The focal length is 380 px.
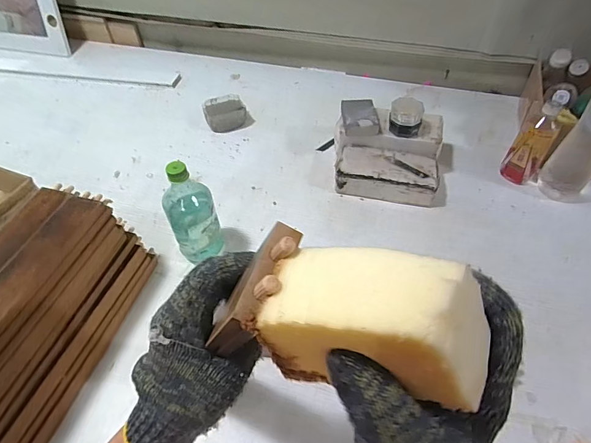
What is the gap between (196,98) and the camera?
3.553 feet

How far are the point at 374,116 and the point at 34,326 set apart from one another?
68.9 cm

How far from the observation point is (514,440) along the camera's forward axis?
0.500 m

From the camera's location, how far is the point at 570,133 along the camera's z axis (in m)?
0.726

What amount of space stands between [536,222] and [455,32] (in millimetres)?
580

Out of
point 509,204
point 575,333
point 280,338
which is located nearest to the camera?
point 280,338

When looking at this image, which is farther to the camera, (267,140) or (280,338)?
(267,140)

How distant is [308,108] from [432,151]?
385 millimetres

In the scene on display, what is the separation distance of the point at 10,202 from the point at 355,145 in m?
0.651

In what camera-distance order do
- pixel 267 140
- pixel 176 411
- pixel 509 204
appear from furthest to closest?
1. pixel 267 140
2. pixel 509 204
3. pixel 176 411

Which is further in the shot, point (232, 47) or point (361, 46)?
point (232, 47)

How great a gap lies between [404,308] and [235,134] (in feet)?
2.938

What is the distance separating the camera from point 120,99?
1.082 m

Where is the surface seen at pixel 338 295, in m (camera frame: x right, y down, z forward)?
(0.017, 0.029, 0.147)

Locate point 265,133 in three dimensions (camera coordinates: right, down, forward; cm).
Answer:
(-7.5, -22.4, 96.6)

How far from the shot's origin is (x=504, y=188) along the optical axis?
0.829m

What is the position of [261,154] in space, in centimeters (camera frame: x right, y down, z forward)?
(-8.1, -16.3, 91.7)

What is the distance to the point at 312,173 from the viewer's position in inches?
33.91

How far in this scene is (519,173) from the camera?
31.54 inches

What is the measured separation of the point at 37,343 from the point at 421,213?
0.682 meters

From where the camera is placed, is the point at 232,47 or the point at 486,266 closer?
the point at 486,266

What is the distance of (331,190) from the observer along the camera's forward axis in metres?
0.823

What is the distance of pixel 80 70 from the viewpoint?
1.216 meters
